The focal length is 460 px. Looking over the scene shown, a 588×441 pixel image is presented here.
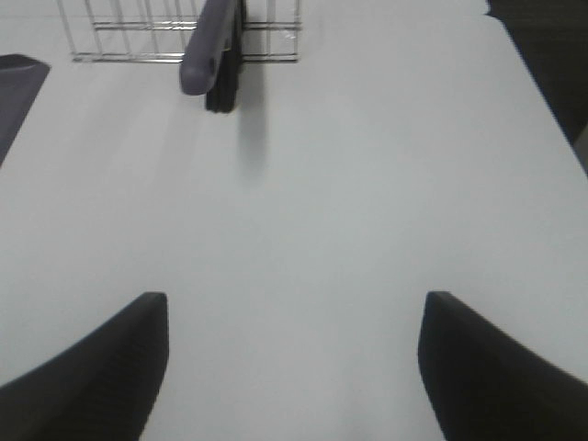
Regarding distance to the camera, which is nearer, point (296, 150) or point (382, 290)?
point (382, 290)

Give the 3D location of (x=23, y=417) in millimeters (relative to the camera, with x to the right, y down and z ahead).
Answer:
(-38, 30, 64)

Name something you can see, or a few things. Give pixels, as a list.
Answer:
- wire rack (138, 28)

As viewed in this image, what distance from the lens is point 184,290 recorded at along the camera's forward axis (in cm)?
39.7

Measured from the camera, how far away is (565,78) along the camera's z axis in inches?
75.05

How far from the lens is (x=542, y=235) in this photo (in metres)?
0.435

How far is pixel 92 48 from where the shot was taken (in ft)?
2.075

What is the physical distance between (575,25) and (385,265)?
233.6 centimetres

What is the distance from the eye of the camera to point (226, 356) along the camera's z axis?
36.1 cm

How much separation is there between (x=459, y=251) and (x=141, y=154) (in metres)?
0.342

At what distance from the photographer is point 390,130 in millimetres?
528

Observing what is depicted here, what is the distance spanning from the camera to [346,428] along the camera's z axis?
12.95 inches

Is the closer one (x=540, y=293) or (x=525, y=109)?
(x=540, y=293)

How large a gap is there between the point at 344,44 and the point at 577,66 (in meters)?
1.771

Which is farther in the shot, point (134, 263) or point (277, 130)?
point (277, 130)

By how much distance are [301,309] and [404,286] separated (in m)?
0.092

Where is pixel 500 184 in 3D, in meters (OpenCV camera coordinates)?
(0.212, -0.021, 0.476)

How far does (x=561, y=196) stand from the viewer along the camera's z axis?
0.466 meters
